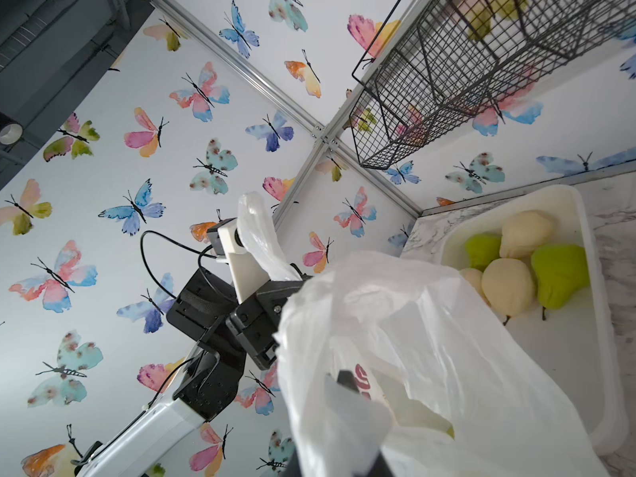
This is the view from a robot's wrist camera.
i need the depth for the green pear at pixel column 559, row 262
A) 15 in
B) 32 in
A)
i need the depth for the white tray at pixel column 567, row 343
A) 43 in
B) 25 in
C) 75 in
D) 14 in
D)
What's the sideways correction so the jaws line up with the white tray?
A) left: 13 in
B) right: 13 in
B)
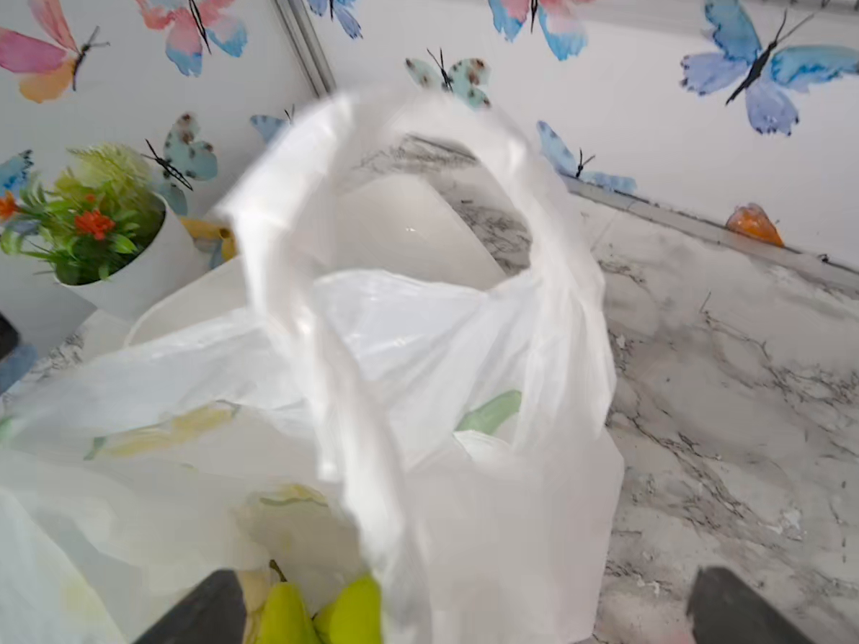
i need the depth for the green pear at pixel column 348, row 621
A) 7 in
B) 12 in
B)
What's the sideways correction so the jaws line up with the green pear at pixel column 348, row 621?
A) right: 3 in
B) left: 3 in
B)
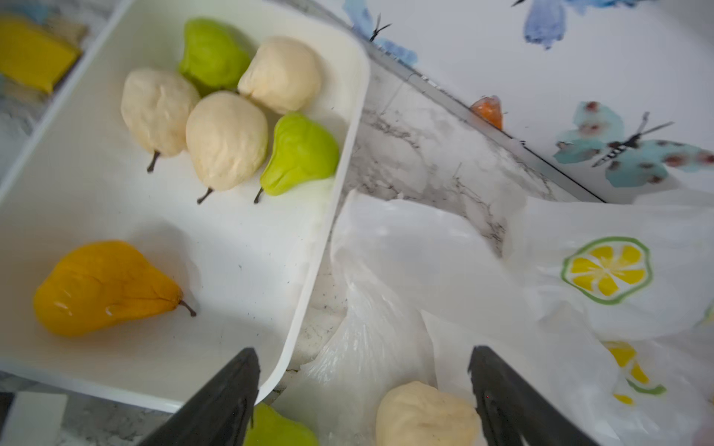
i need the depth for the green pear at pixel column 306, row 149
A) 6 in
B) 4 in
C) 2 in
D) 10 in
D)
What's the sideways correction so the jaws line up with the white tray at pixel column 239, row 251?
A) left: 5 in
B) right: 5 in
A)
